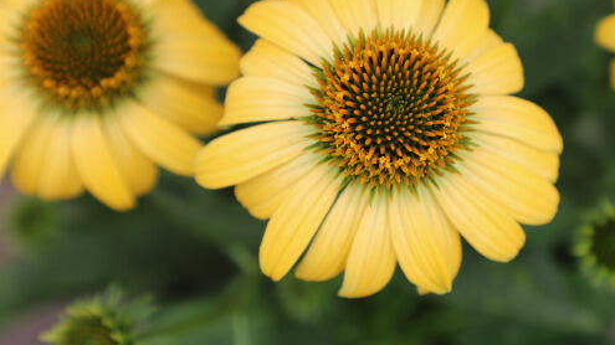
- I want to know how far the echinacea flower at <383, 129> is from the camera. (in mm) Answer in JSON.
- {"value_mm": 185}
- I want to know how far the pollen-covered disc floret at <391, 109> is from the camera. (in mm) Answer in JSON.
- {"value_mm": 185}
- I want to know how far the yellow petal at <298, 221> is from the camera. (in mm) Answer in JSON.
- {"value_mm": 176}
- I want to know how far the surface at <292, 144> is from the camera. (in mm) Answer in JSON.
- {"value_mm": 183}
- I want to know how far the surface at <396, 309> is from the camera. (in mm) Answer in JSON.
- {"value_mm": 264}
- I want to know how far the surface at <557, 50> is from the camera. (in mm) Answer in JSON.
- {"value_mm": 222}
